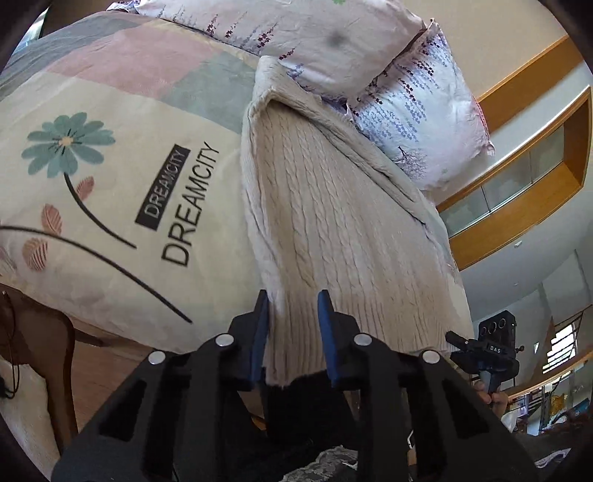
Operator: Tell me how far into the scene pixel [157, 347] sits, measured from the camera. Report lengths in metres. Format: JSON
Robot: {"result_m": 0.079}
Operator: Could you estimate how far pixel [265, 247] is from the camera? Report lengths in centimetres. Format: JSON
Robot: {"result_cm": 12.9}
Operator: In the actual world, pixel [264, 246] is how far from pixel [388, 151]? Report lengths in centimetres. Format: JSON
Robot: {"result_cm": 54.2}
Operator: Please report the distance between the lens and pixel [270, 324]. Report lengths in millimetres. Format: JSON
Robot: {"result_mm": 111}
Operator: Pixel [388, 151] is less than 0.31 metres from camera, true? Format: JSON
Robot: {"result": false}
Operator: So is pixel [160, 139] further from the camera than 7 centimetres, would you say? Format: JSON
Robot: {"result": true}
